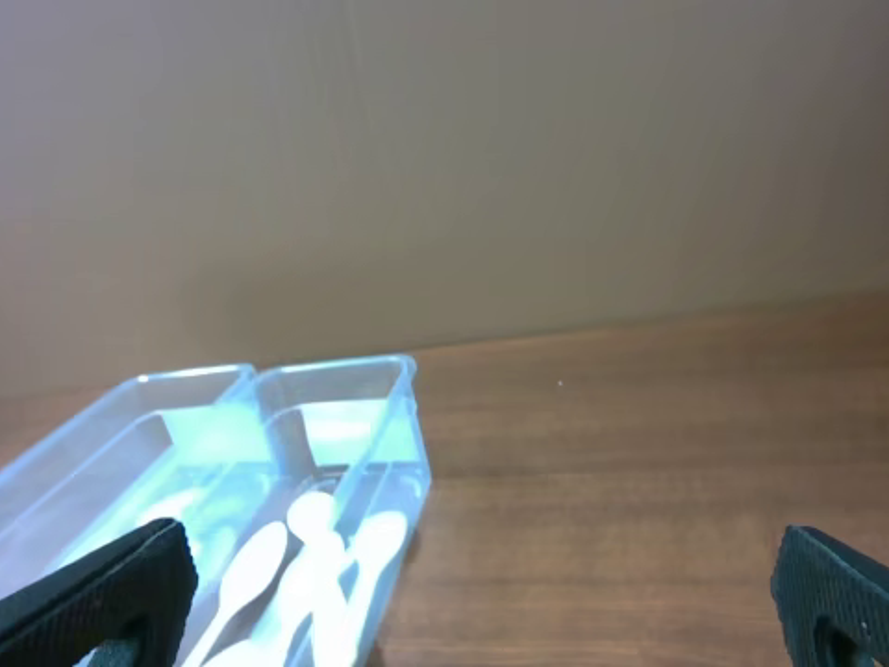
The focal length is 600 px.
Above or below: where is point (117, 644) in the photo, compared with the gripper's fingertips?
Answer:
In the photo, point (117, 644) is below the gripper's fingertips.
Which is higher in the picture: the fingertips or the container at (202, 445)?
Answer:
The container at (202, 445) is higher in the picture.
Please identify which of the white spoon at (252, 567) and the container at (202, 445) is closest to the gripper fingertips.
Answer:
The nearer one: the white spoon.
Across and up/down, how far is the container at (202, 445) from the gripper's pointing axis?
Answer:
The in-plane displacement from the gripper axis to the container at (202, 445) amounts to 8.5 inches left and 7.7 inches down.
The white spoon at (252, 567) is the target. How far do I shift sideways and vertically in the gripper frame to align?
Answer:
The gripper should go 5.9 inches left and 9.0 inches down.
